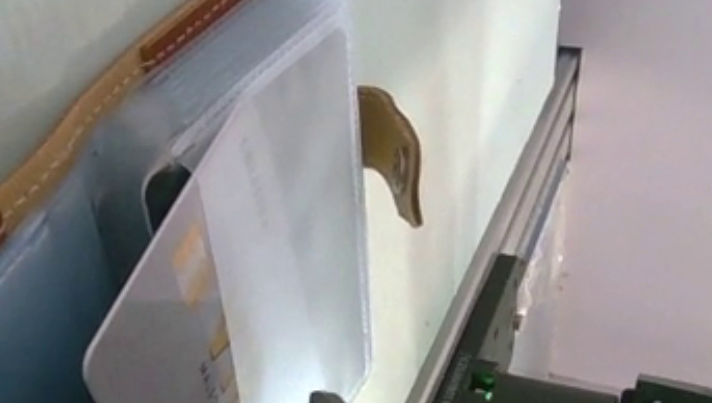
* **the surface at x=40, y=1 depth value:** 11.8 centimetres
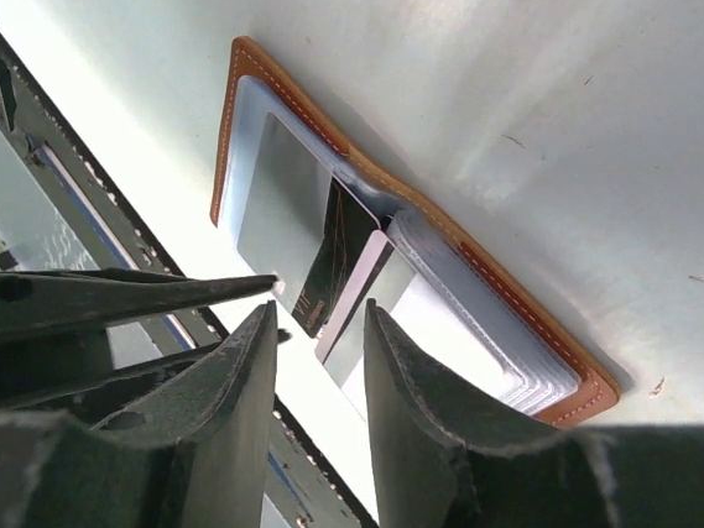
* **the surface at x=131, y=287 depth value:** 16.5 centimetres
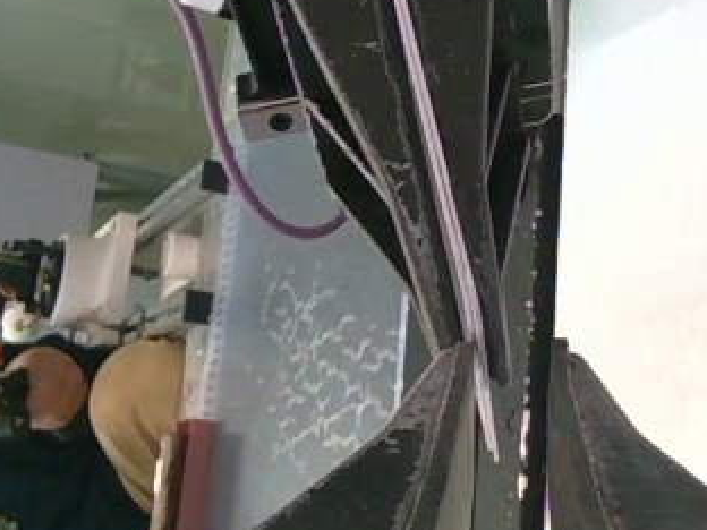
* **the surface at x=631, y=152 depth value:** 40.1 centimetres
